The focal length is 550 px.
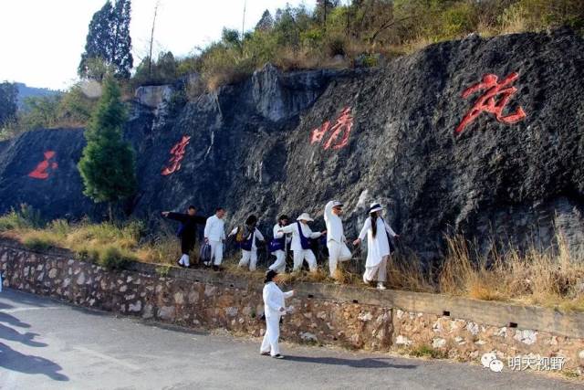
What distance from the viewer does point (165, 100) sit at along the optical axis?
16750 mm

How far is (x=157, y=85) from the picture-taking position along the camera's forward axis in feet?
59.0

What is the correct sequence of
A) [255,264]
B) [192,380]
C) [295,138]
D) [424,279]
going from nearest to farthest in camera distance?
[192,380], [424,279], [255,264], [295,138]

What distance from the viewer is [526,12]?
10.5 m

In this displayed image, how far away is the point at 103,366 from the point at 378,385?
3.76 metres

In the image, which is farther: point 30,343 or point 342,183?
point 342,183

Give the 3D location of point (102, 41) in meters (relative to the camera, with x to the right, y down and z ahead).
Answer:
(-8.68, -7.03, 25.17)

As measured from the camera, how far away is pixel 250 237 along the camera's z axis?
10.5 metres

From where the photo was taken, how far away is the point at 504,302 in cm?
675

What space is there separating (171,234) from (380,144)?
5.75 m

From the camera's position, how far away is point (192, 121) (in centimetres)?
1518

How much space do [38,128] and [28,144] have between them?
0.88 metres

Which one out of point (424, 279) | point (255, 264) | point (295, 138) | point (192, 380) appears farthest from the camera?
point (295, 138)

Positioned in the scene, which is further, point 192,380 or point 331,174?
point 331,174

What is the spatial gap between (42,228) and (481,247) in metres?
12.6

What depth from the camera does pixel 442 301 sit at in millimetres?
7266

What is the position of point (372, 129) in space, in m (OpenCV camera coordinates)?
(1.57, -1.28, 10.70)

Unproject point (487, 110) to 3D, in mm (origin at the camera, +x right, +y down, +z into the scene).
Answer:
(3277, -1406, 9195)

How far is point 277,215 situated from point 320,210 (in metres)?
1.19

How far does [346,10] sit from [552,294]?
11.3 metres

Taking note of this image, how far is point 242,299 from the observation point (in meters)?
9.75

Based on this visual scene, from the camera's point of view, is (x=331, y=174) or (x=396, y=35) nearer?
(x=331, y=174)

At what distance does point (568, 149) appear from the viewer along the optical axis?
320 inches
